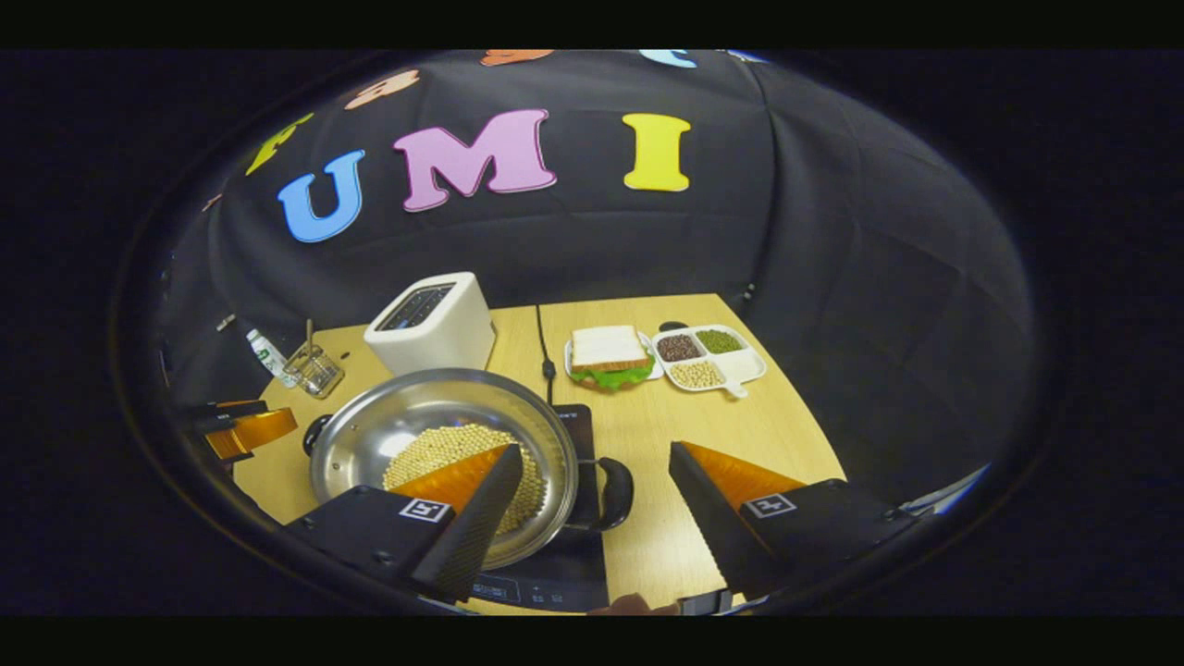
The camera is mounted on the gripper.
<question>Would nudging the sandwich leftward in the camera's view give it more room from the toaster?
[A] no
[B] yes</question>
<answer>[A] no</answer>
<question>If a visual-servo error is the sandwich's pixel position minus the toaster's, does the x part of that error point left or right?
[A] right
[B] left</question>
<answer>[A] right</answer>
